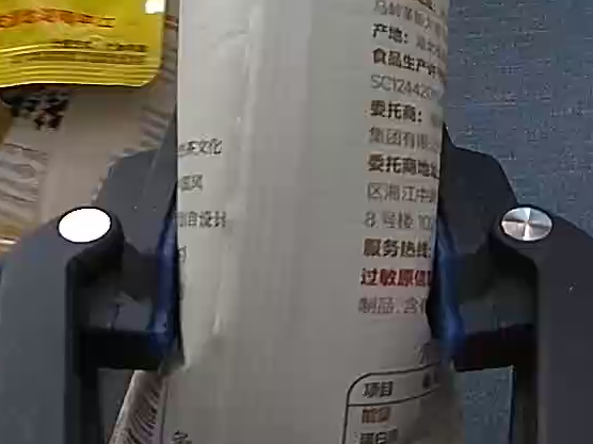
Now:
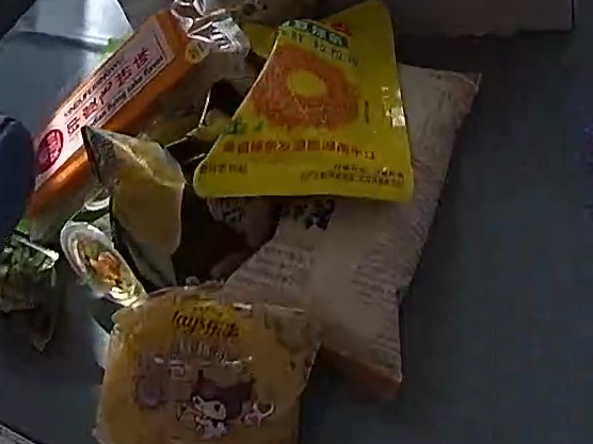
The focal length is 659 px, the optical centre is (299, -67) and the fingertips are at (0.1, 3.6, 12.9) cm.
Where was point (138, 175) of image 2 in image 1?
out of view
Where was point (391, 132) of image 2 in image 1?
out of view
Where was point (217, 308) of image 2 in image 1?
out of view
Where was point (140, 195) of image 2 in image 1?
out of view
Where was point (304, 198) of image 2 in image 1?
[25, 90]
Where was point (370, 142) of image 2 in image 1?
[111, 4]
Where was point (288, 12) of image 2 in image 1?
out of view
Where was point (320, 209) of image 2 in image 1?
[53, 103]
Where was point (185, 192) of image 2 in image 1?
out of view
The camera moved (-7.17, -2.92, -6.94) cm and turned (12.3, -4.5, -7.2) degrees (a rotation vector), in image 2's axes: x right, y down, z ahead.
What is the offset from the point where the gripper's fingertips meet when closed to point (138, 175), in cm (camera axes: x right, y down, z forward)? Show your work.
In image 1: out of view, so can't triangulate
Estimated depth ≈ 24.7 cm
Right of the camera ≈ -6.5 cm
Down from the camera ≈ 9.8 cm
From the fingertips = (right, down, depth) − fingertips = (-6.5, 9.8, 24.7) − (0.1, 3.6, 12.9) = (-6.6, 6.2, 11.8) cm
If I closed now, would that point be between the fingertips? no
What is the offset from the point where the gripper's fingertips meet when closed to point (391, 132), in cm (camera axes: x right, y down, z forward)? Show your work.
In image 1: out of view, so can't triangulate
Estimated depth ≈ 25.4 cm
Right of the camera ≈ 3.7 cm
Down from the camera ≈ 8.0 cm
From the fingertips = (right, down, depth) − fingertips = (3.7, 8.0, 25.4) − (0.1, 3.6, 12.9) = (3.6, 4.4, 12.5) cm
If I closed now, would that point be between the fingertips? no
